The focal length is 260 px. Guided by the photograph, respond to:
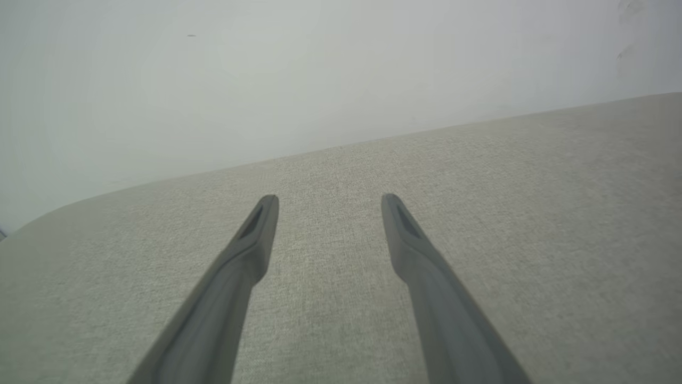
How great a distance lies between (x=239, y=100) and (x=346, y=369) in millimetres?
471

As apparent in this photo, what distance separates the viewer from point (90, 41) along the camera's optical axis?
1.311 feet

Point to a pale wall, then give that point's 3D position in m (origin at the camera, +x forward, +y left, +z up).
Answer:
(266, 79), at (0.465, 0.133, 0.187)

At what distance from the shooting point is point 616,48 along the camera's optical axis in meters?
0.508

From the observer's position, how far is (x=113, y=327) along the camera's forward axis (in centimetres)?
15.5

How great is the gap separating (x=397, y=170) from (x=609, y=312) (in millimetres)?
178

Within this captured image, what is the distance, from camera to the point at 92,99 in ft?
1.460

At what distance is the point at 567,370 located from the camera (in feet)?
0.349

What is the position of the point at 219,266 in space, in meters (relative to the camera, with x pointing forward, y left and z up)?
(0.072, 0.034, -0.023)

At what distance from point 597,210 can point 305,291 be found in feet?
0.688

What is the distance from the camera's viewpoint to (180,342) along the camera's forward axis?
55 mm

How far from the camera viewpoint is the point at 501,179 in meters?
0.222

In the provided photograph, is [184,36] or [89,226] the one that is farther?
[184,36]

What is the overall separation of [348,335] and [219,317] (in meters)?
0.090

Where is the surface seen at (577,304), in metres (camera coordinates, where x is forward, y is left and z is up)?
(0.128, -0.123, -0.063)

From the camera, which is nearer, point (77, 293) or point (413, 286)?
point (413, 286)

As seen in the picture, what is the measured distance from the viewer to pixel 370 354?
12.5 cm

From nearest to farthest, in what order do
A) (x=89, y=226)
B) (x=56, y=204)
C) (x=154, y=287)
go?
(x=154, y=287)
(x=89, y=226)
(x=56, y=204)
